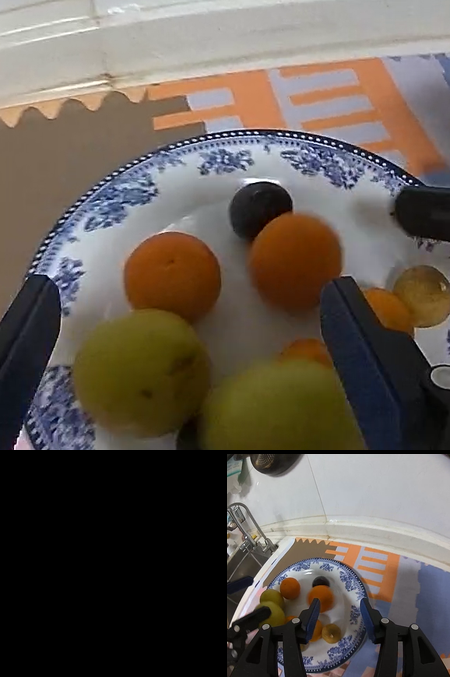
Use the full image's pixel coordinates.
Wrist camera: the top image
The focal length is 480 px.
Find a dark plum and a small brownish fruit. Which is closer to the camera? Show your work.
Dark plum: pixel (258, 208), depth ≈ 21.5 cm
Small brownish fruit: pixel (422, 294), depth ≈ 17.5 cm
Comparison: 17.5 < 21.5
Closer: small brownish fruit
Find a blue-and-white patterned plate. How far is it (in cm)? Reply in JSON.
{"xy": [163, 168], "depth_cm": 25.1}
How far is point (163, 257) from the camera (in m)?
0.18
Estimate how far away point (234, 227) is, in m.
0.23
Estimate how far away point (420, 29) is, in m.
0.34
